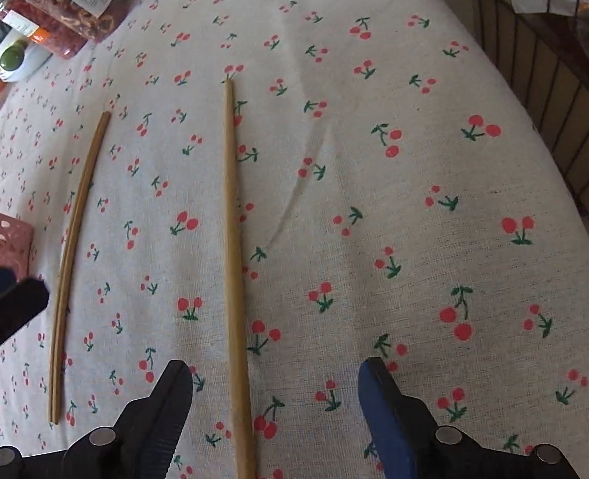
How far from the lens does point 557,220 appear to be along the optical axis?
114 millimetres

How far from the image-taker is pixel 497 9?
267mm

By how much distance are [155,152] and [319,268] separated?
0.132 m

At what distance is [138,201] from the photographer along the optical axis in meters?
0.202

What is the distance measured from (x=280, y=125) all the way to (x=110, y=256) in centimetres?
12.8

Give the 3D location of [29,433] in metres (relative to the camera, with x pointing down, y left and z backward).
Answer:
(0.154, 0.217, -0.200)

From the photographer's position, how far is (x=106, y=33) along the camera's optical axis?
285 millimetres

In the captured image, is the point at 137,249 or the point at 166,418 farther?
the point at 137,249

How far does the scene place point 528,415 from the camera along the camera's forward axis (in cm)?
9.7

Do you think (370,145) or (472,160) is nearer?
(472,160)

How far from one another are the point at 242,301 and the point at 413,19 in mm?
173

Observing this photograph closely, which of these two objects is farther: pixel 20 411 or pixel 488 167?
pixel 20 411

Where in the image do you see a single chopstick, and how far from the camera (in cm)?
[237,282], 15.8 cm

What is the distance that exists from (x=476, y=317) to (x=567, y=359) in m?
0.042

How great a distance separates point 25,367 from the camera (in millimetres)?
217

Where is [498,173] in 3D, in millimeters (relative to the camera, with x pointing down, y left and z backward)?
(-28, -82, -126)

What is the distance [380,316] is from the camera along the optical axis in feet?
0.433

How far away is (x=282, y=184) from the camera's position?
0.166 metres
